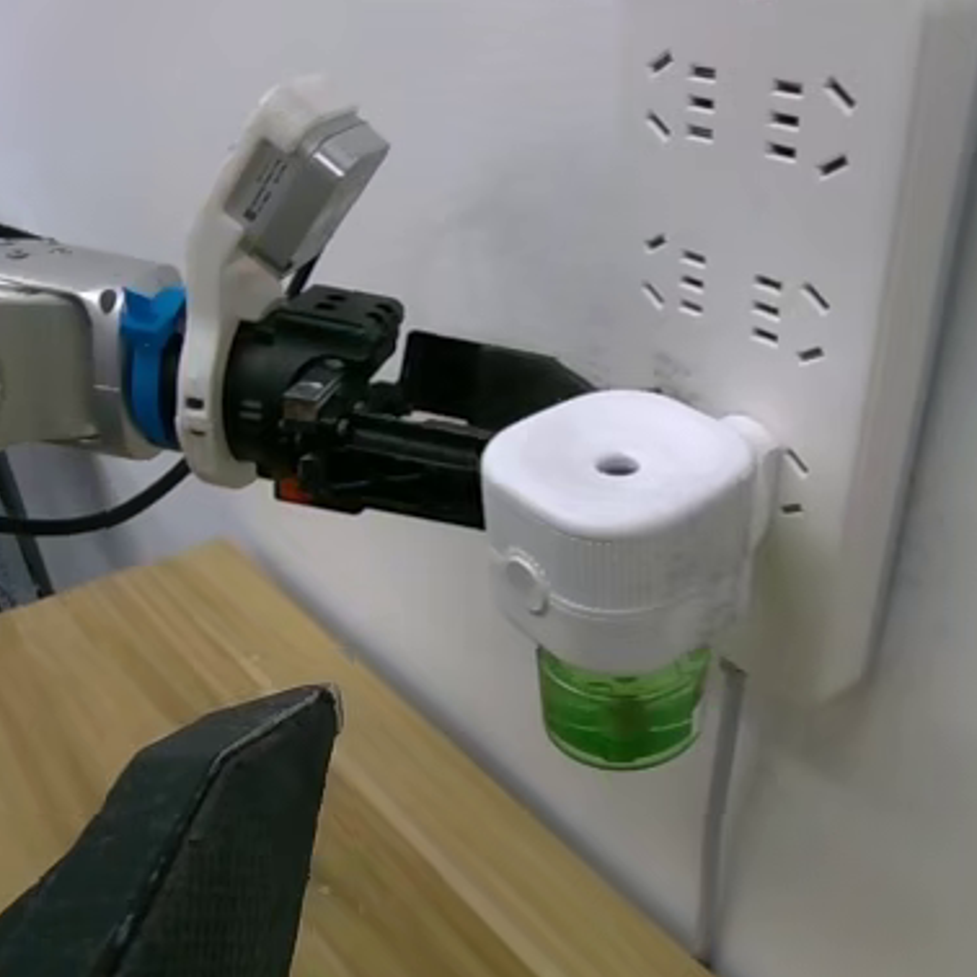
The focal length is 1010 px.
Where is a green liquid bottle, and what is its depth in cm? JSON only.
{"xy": [606, 722], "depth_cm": 22.7}
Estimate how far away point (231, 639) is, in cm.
60.3
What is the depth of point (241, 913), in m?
0.08
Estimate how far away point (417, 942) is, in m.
0.43
